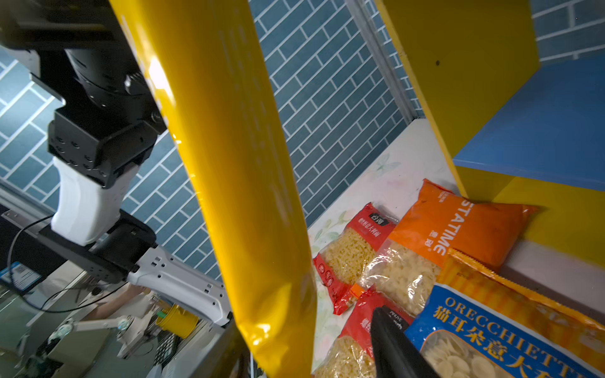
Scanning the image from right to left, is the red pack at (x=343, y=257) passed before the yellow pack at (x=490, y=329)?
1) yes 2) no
2)
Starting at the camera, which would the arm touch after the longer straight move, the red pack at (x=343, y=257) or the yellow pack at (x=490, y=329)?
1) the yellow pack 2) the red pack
2)
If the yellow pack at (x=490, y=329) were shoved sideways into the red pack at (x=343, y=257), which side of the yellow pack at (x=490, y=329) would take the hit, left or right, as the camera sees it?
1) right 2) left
2)
